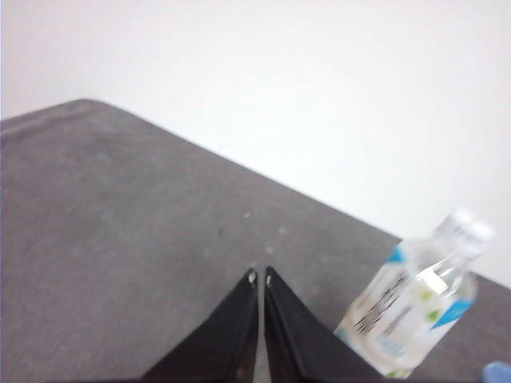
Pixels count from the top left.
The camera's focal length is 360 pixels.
Q: How far ahead of the fingertips, along the approach axis, is the bottle? Roughly is fine. Spell it out.
A: One hundred two millimetres
Q: In the robot's wrist image, does the tool tip move up or down to aim at the bottle?
A: Down
Q: Relative to my fingertips, how far to the side is the bottle? Roughly is fine. Spell it out.
A: One hundred eight millimetres right
